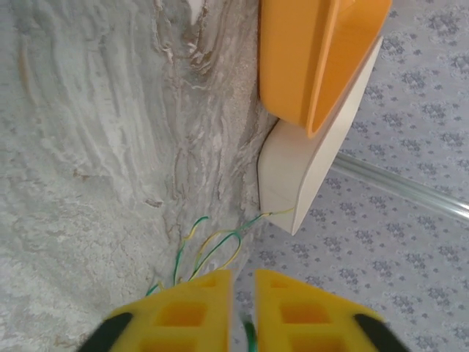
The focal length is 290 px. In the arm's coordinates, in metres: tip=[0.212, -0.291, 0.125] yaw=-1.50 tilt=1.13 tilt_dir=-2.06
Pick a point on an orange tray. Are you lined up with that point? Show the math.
Orange tray: at (306, 72)
Going straight down, the gripper lands at: (21, 155)
Offset right in the image: about 0.197 m
Offset up in the image: about -0.056 m (measured in the arm's xy plane; from this camera angle, the point appears above the landing spot)
Image right, in the arm's axes = (cos(yaw), sin(yaw)) = (cos(-1.50), sin(-1.50)) = (0.071, -0.997)
Image up, in the arm's axes = (-sin(yaw), cos(yaw)) = (0.997, 0.071)
Move = offset right * image right + offset up * image up = 0.197 * (0.071, -0.997) + (-0.056) * (0.997, 0.071) = (-0.042, -0.200) m
New position = tip + move = (0.212, -0.291) + (-0.042, -0.200) = (0.170, -0.491) m
Distance to move = sqrt((-0.042)^2 + (-0.200)^2) = 0.204 m
Lined up (within 0.02 m)? 0.204 >= 0.02, so no
